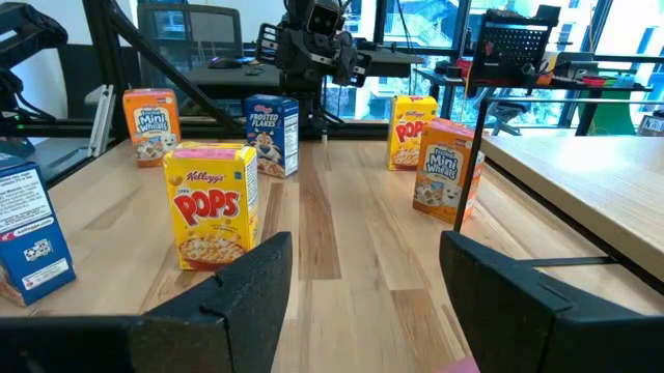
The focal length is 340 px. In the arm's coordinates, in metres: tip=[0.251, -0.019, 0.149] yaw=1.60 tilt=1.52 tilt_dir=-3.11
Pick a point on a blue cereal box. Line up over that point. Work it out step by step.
Blue cereal box: at (35, 258)
Spot straight below the gripper: below the image
Offset right in the image ≈ -0.266 m
Offset up in the image ≈ 0.144 m
Image right, in the arm's axes = (cos(yaw), sin(yaw)) = (cos(1.60), sin(1.60)) = (-0.029, 1.000)
Image up, in the arm's axes = (-sin(yaw), cos(yaw)) = (-1.000, -0.029)
Move = offset right × image right + offset up × image up = -0.266 × (-0.029, 1.000) + 0.144 × (-1.000, -0.029) = (-0.136, -0.270) m
New position = tip + move = (0.251, -0.019) + (-0.136, -0.270) = (0.115, -0.289) m
Distance to move = √((-0.136)² + (-0.270)²) = 0.302 m
Lined up already (within 0.02 m)? 0.302 ≥ 0.02, so no
